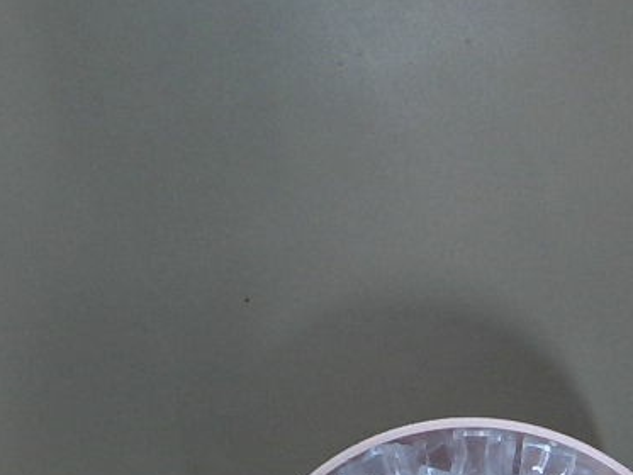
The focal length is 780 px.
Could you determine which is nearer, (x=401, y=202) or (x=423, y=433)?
(x=423, y=433)

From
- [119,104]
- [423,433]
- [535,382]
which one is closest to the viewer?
[423,433]

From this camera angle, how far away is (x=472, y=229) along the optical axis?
0.395 m

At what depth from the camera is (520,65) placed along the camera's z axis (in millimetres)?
398

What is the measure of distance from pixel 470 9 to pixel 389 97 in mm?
61

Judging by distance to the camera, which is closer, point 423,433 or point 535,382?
point 423,433

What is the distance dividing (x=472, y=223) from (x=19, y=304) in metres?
0.237

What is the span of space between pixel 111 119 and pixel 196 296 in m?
0.102

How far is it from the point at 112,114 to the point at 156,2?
0.062 meters

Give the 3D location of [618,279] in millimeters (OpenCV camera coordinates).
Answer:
(152, 21, 388)

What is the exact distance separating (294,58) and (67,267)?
15.9 cm

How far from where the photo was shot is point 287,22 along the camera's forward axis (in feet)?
1.342

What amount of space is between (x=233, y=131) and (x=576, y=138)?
0.175 metres

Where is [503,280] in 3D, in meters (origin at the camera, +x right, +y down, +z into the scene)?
(0.094, 0.022, 0.393)

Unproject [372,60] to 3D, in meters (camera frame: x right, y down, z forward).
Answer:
(0.029, -0.091, 0.404)

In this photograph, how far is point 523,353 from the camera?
15.34 inches

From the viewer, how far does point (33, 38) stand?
1.375 ft

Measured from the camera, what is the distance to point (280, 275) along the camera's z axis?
401 millimetres

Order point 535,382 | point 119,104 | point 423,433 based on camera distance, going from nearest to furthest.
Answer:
point 423,433
point 535,382
point 119,104

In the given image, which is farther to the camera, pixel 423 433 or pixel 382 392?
pixel 382 392

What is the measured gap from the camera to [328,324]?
0.398 m

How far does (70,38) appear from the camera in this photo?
418 millimetres

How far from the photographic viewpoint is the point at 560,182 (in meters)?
0.393
